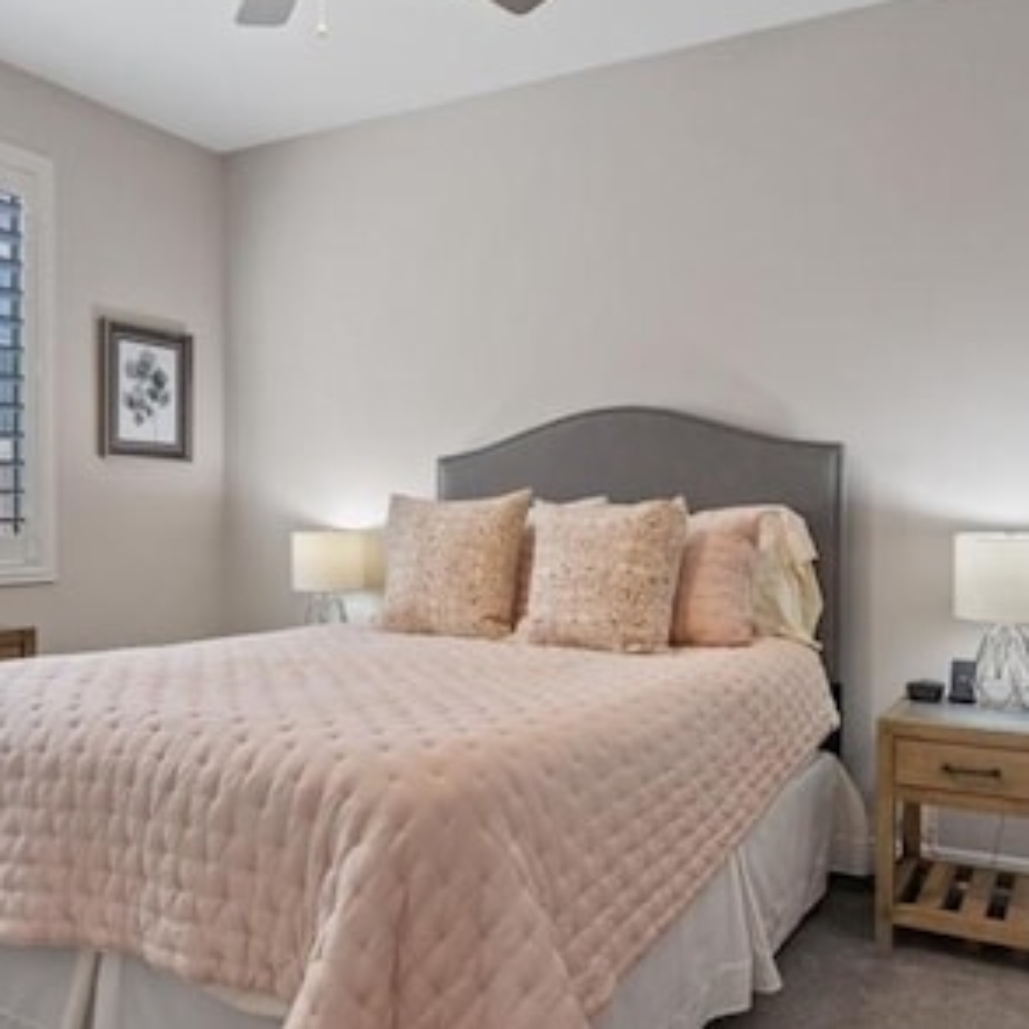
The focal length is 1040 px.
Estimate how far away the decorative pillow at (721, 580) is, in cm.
297.7
